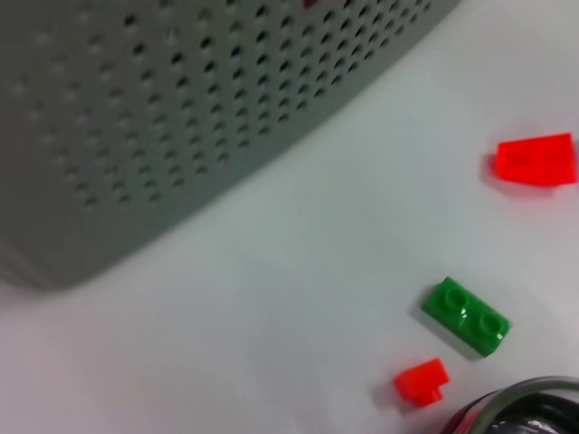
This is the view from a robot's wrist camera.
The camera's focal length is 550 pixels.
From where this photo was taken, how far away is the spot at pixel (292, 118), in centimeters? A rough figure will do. Looks like 24 centimeters.
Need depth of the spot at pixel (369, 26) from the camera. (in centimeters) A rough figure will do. I'd say 23 centimeters.
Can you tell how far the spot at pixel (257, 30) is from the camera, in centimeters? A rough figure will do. I'd estimate 17 centimeters.
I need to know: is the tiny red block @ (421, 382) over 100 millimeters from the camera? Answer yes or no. Yes.
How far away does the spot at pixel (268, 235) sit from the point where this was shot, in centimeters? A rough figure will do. Depth: 25 centimeters.
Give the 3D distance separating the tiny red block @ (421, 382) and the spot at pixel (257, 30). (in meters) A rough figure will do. Just about 0.14 meters.
